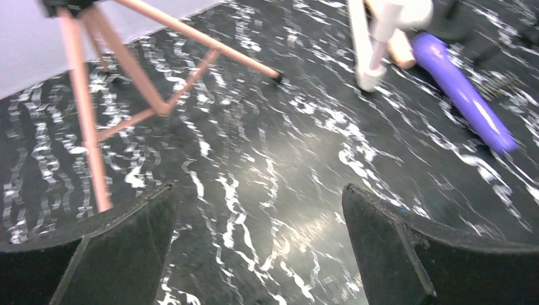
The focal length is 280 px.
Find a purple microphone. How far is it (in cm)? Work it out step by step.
Position in the image: (464, 95)
Edge pixels: (418, 34), (504, 152)
Apparent size = sqrt((504 - 418)^2 + (152 - 34)^2) = 146 px
Actual size ≈ 23.8 cm
Distance = focal length * actual size / apparent size = 280 * 23.8 / 146 = 45.6 cm
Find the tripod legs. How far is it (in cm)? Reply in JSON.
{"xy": [86, 117], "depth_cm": 32.0}
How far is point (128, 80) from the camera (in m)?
0.567
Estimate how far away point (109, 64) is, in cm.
59.8
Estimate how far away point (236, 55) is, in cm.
42.6
